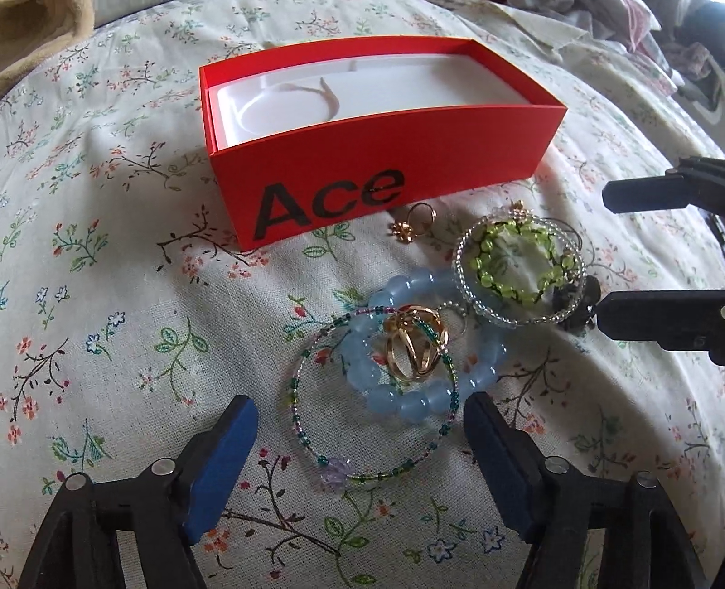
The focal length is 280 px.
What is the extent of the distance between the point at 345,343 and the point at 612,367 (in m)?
0.123

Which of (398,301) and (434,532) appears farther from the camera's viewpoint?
(398,301)

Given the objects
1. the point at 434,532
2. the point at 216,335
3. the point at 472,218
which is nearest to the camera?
the point at 434,532

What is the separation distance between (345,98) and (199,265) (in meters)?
0.111

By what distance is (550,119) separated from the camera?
0.448 ft

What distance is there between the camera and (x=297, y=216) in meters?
0.140

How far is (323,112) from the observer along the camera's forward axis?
0.476ft

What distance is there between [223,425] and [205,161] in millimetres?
152

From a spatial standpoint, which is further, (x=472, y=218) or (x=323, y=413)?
(x=472, y=218)

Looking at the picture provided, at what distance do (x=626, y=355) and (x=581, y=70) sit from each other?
51.7 cm

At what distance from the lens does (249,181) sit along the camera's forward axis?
0.111 m

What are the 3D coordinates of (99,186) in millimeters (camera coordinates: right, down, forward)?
(-161, -72, 146)

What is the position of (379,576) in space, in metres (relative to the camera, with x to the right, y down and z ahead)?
(0.005, 0.090, 0.083)

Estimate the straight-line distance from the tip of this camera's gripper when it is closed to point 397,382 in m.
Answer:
0.017

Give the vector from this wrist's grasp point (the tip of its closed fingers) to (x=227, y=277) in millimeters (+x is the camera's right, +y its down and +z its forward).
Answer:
(-57, -47, 1)

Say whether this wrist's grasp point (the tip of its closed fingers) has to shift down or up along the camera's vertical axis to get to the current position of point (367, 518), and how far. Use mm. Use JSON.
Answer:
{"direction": "down", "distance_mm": 37}

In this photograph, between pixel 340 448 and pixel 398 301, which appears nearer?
pixel 340 448

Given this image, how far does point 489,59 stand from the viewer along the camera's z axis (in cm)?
16.3

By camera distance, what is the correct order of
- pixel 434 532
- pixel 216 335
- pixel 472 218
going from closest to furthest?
pixel 434 532 → pixel 216 335 → pixel 472 218

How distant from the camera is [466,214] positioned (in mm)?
157

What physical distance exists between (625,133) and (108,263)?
0.497m

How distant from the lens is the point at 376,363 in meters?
0.125

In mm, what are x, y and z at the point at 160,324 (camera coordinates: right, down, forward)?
(-84, 8, 119)

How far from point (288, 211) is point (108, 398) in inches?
4.30

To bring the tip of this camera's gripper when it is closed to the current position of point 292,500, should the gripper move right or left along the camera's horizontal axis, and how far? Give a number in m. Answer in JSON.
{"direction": "left", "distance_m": 0.024}

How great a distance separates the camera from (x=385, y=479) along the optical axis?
104 millimetres

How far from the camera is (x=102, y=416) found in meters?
0.096
